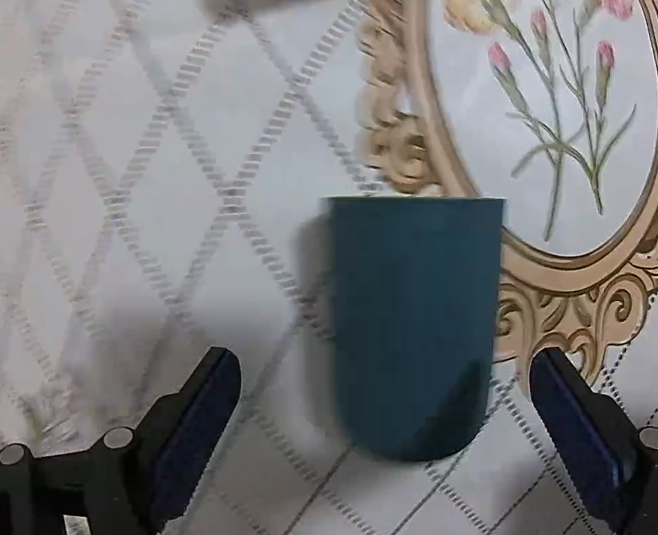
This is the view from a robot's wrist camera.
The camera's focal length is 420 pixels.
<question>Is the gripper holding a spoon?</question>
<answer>No, it's holding nothing.</answer>
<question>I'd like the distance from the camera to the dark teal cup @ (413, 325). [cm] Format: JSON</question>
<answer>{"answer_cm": 14.0}</answer>
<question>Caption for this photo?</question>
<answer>A robot gripper reaches toward a cup on a patterned tablecloth.</answer>
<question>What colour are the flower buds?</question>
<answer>Pink</answer>
